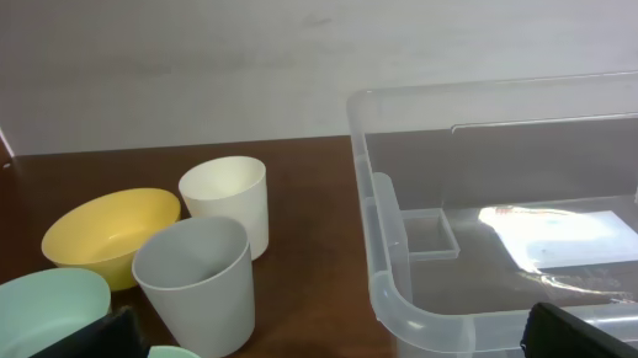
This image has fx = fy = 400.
Would lifting the cup straight up in the picture leave it on the right side of the image?
(A) no
(B) yes
Answer: A
Is the gripper's horizontal pixel coordinate larger or smaller than the cup's, when x is measured from the right edge of the camera image?
(A) larger
(B) smaller
Answer: B
